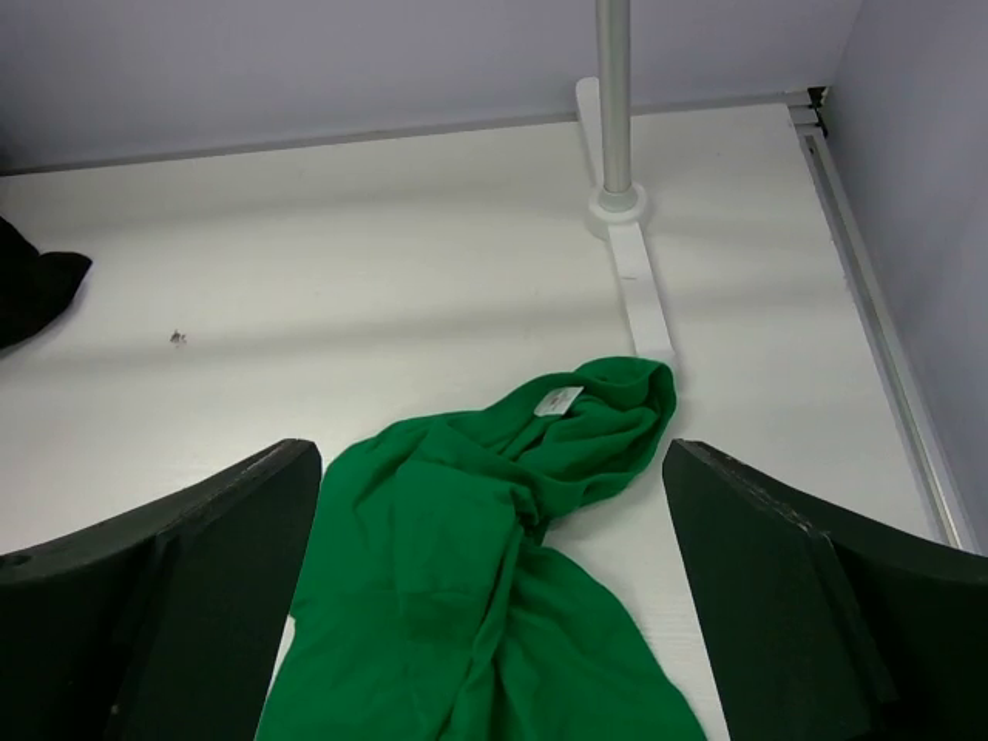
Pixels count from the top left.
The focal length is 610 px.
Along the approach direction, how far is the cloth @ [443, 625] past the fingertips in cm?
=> 4.4 cm.
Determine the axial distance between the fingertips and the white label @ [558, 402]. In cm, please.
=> 20.2 cm.
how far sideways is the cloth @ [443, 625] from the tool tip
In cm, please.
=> Left by 2.8 cm.
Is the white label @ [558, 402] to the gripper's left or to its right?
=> Right.
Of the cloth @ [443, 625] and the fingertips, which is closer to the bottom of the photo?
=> The cloth @ [443, 625].
